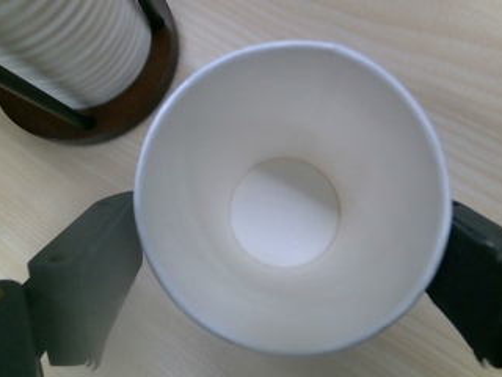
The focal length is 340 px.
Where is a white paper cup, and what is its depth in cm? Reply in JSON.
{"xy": [294, 214], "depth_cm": 16.9}
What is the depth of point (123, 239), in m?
0.081
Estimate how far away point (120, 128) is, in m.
0.177
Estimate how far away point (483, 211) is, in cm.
16.0
